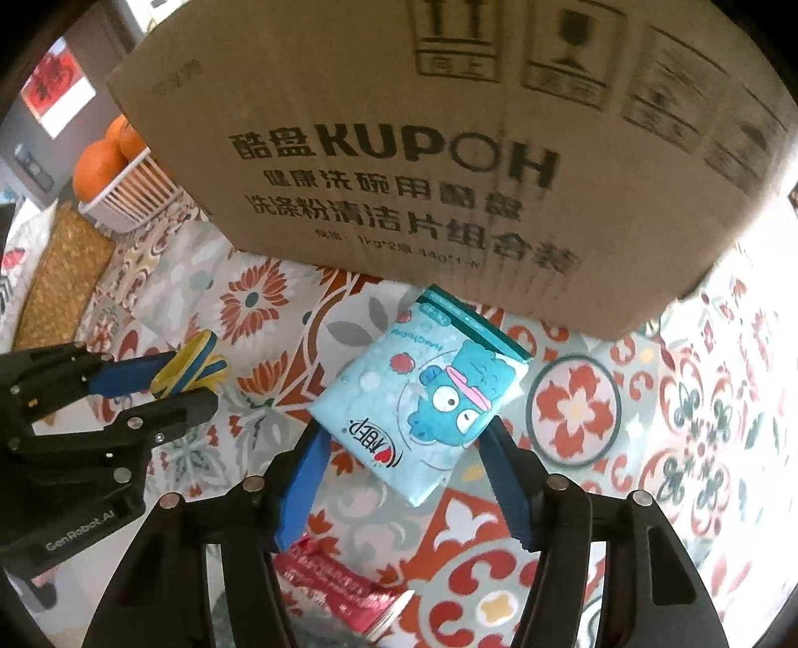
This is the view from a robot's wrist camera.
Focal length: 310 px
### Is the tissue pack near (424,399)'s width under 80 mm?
yep

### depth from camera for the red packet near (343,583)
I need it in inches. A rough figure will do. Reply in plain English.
The depth of the red packet near (343,583) is 4 in.

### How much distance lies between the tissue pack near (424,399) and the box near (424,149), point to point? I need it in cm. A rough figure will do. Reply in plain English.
A string stretched from the tissue pack near (424,399) to the box near (424,149) would measure 7 cm.

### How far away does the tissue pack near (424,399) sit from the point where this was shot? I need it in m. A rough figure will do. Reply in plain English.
Looking through the camera, the tissue pack near (424,399) is about 0.10 m away.

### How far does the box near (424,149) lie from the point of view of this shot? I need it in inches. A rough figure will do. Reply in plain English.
Seen from the camera, the box near (424,149) lies at a depth of 3 in.

